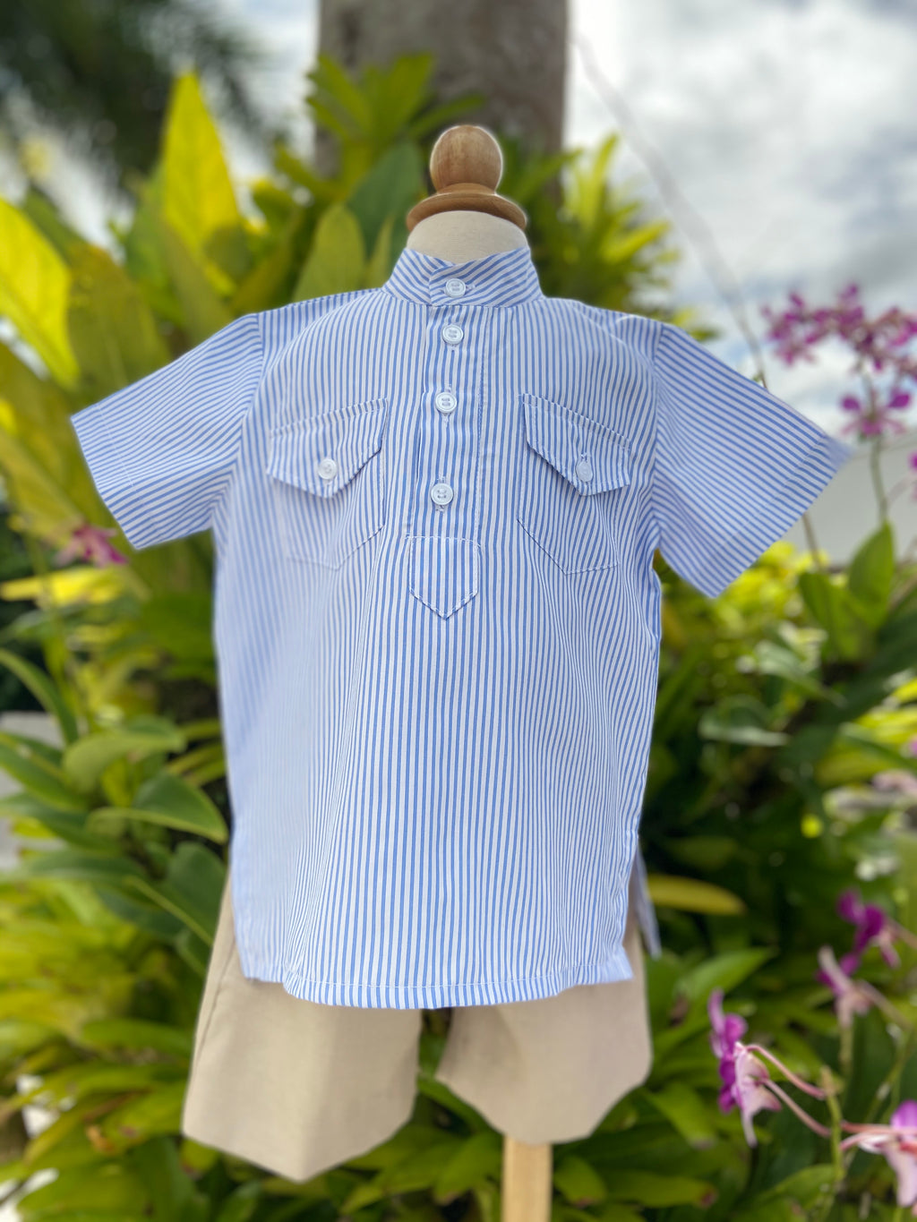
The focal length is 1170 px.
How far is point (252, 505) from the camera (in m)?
0.630
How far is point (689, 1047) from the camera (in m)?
0.930
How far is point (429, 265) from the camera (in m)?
0.597
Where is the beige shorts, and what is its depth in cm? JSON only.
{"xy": [372, 1064], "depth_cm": 68.1}
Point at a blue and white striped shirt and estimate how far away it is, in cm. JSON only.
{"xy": [445, 606], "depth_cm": 55.8}
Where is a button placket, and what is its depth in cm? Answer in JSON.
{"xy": [452, 533], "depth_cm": 56.6}
